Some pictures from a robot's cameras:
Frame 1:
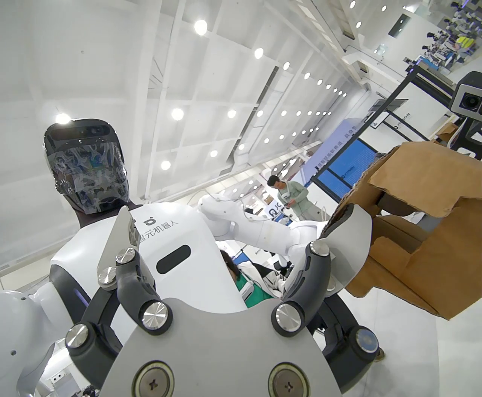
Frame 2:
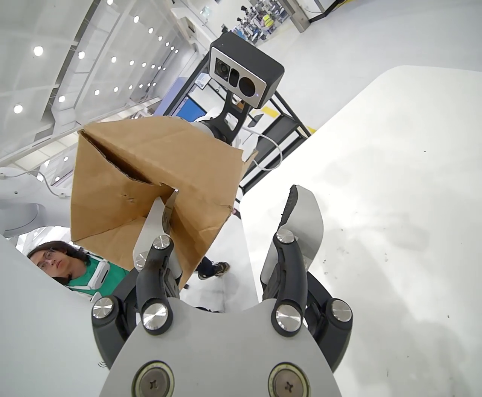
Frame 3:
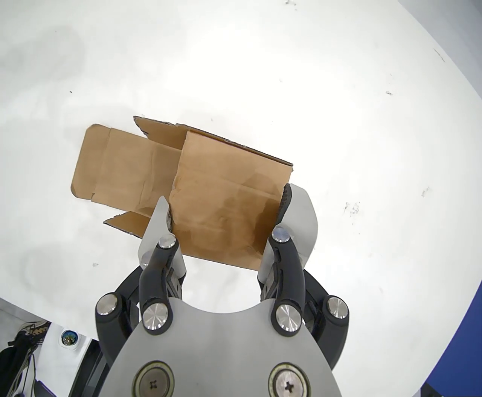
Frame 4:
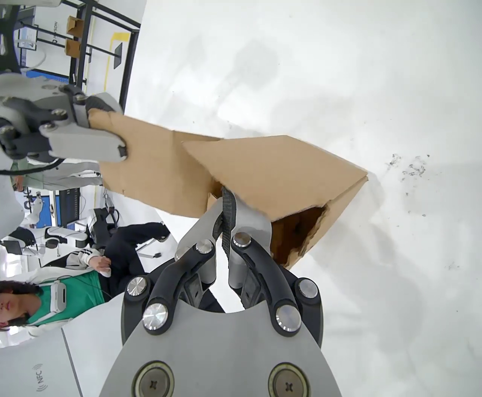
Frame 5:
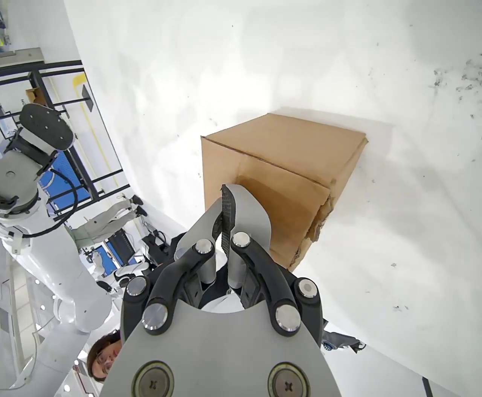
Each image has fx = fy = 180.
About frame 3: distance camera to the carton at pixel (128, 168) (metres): 0.18
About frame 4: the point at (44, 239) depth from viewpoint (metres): 1.99
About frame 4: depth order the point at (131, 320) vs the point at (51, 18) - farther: point at (51, 18)
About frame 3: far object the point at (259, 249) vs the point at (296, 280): point at (259, 249)
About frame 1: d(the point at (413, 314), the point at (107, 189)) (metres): 1.75
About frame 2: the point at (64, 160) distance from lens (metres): 4.38
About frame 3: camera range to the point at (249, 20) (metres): 0.20
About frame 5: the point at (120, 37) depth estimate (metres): 0.25
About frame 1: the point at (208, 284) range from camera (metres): 0.33
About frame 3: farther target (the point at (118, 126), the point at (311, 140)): point at (311, 140)
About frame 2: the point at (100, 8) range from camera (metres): 3.17
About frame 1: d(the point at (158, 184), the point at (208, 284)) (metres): 4.57
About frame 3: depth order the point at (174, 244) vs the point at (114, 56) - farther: point at (114, 56)
